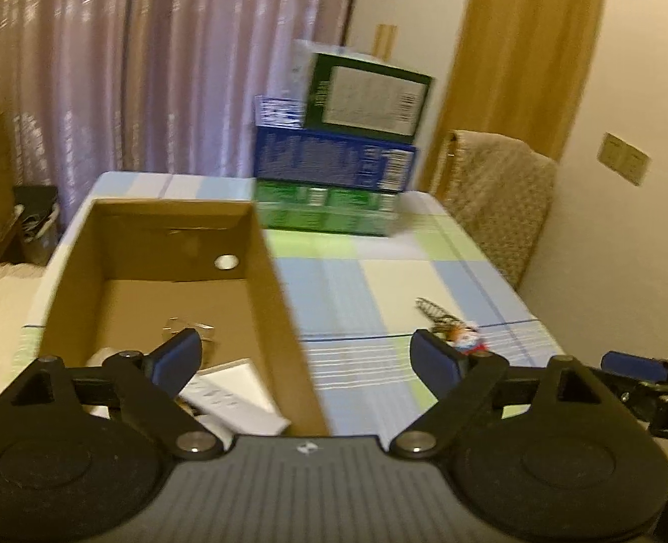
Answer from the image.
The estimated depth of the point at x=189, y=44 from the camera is 47.8in.
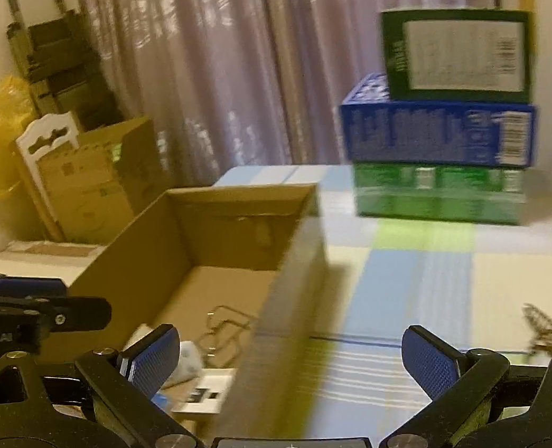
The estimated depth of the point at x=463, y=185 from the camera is 20.5in.
